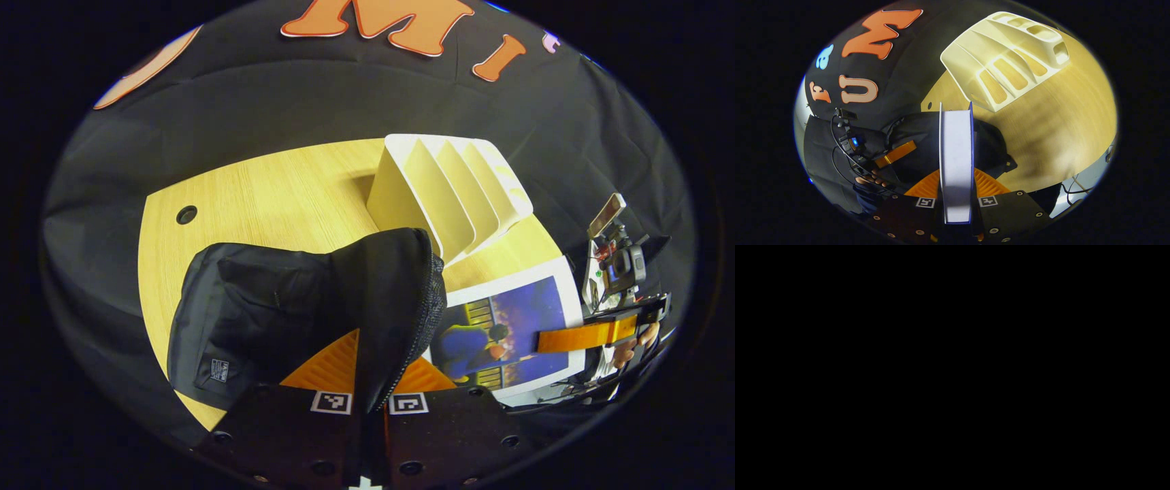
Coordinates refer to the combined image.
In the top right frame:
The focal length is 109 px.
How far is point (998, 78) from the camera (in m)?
0.323
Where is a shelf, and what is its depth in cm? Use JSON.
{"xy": [1006, 58], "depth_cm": 29.4}
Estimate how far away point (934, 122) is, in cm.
27.5
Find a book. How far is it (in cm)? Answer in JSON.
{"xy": [956, 160], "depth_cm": 10.7}
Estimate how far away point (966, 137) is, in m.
0.111
